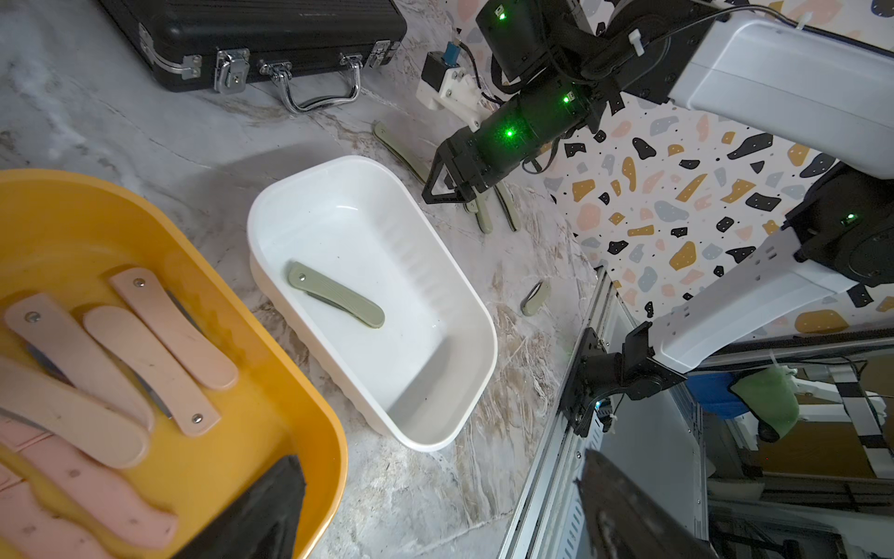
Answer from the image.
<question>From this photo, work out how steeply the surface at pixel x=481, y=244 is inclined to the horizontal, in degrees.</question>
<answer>0</answer>
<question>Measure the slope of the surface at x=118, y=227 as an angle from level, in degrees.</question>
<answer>81</answer>
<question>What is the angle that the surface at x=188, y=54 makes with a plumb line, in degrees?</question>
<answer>4</answer>
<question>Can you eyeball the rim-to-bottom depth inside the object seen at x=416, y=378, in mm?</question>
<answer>61</answer>
